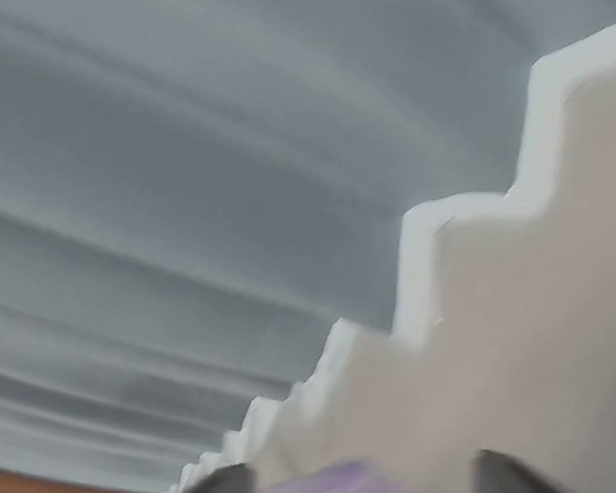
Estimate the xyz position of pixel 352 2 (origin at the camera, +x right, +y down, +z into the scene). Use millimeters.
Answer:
(25, -159, 240)

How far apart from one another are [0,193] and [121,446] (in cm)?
67.8

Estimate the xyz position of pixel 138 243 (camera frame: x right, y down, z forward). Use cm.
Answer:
(-13.6, -0.3, 31.6)

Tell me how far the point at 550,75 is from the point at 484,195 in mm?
127

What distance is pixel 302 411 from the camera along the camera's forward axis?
0.57 meters

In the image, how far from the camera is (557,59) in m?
0.30

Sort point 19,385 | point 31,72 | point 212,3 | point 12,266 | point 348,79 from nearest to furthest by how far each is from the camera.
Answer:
point 212,3, point 348,79, point 31,72, point 12,266, point 19,385

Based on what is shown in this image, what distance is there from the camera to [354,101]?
0.891 ft

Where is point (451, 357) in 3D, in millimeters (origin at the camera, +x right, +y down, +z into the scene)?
(126, 99, 337)

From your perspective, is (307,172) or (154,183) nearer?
(154,183)

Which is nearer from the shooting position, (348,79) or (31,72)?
(348,79)

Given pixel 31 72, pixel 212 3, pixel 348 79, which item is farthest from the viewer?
pixel 31 72

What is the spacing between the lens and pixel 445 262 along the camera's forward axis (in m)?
0.38

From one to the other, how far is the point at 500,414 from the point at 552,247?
0.13 metres

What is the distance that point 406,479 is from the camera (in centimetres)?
33.5

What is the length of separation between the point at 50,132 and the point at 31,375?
44.3 cm

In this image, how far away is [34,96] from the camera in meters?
0.30

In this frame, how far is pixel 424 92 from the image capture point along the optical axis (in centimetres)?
26.8

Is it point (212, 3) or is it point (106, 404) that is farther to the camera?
point (106, 404)

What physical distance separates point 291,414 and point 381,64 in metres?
0.52

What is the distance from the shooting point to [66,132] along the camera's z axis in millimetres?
305

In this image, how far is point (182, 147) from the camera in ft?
1.12

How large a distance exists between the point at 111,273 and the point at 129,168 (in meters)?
0.16
